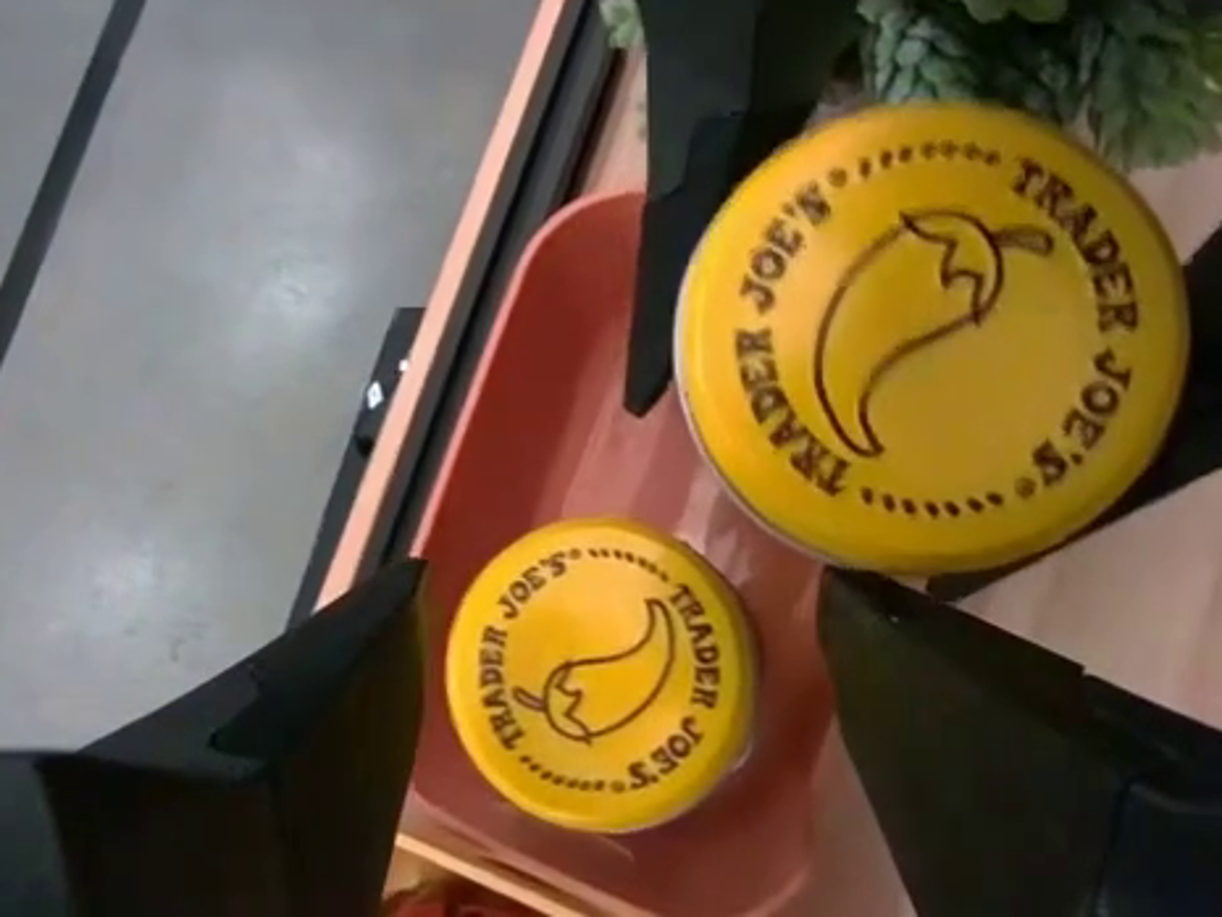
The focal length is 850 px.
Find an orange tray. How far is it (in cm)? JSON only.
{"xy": [553, 458], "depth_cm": 25.3}
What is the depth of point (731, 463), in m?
0.094
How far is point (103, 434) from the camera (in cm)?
143.2
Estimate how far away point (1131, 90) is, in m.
0.153
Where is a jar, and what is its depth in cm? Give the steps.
Location: (931, 350)
Edge pixels: (676, 338), (1186, 338)
Size in the image = 1186 - 676 = 510 px
Real size ≈ 5.1 cm
Distance from the camera = focal length · real size / size in the image = 850 · 5.1 / 510 = 8.5 cm
